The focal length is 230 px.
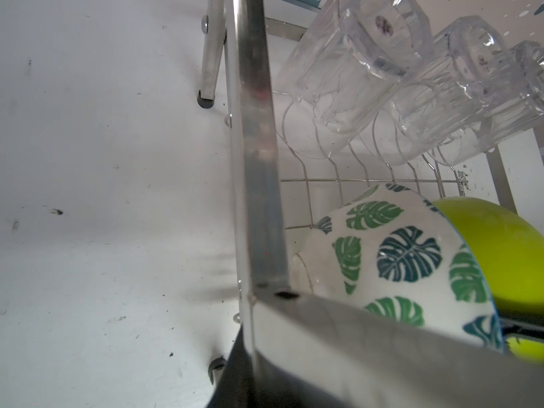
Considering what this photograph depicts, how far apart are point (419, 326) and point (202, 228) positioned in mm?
164

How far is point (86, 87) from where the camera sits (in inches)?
7.35

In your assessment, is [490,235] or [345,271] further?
[490,235]

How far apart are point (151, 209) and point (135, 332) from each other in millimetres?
87

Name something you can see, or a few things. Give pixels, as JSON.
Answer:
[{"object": "nearby tumblers", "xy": [350, 70]}]

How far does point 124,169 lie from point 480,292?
230 millimetres

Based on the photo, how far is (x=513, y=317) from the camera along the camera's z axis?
0.115 metres

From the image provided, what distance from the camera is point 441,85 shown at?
0.538 feet

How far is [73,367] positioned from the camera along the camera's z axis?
0.155 meters

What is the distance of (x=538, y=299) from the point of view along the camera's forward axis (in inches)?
4.70

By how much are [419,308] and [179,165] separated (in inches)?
7.61

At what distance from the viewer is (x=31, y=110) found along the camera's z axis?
170 mm

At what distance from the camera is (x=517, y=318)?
4.51 inches

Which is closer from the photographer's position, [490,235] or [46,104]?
[490,235]

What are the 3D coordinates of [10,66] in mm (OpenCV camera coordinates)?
(-201, -98, 170)

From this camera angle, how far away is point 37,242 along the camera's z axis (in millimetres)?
159

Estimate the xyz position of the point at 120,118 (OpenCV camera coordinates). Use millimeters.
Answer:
(-130, -68, 192)

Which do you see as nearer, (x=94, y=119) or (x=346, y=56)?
(x=346, y=56)
